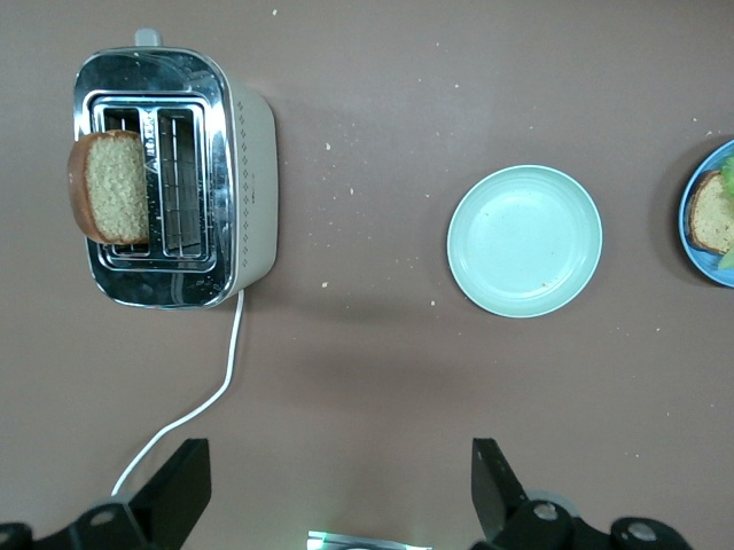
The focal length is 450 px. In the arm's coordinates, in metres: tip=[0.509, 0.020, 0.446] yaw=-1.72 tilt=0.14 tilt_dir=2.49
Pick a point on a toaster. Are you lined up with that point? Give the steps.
Toaster: pixel (204, 128)
Spot straight below the gripper: (385, 256)
Gap right in the image ≈ -0.160 m
Gap up in the image ≈ 0.150 m
Image right, in the arm's axes = (cos(yaw), sin(yaw)) = (cos(-1.72), sin(-1.72)) = (-0.149, -0.989)
Image up, in the arm's axes = (-sin(yaw), cos(yaw)) = (0.989, -0.149)
Move = gap right · image right + gap up · image up = -0.160 · (-0.149, -0.989) + 0.150 · (0.989, -0.149) = (0.172, 0.136) m
Target = tip + move = (0.509, 0.020) + (0.172, 0.136) = (0.681, 0.156) m
Distance to move = √(0.172² + 0.136²) = 0.219 m
Lined up (within 0.02 m)? 0.219 ≥ 0.02, so no
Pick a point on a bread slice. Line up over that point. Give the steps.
Bread slice: pixel (108, 195)
Spot straight below the gripper: (385, 256)
Gap right in the image ≈ -0.243 m
Gap up in the image ≈ 0.092 m
Image right, in the arm's axes = (cos(yaw), sin(yaw)) = (cos(-1.72), sin(-1.72)) = (-0.149, -0.989)
Image up, in the arm's axes = (-sin(yaw), cos(yaw)) = (0.989, -0.149)
Move = gap right · image right + gap up · image up = -0.243 · (-0.149, -0.989) + 0.092 · (0.989, -0.149) = (0.127, 0.227) m
Target = tip + move = (0.509, 0.020) + (0.127, 0.227) = (0.636, 0.247) m
Distance to move = √(0.127² + 0.227²) = 0.260 m
Lined up before moving (within 0.02 m)? 0.260 ≥ 0.02, so no
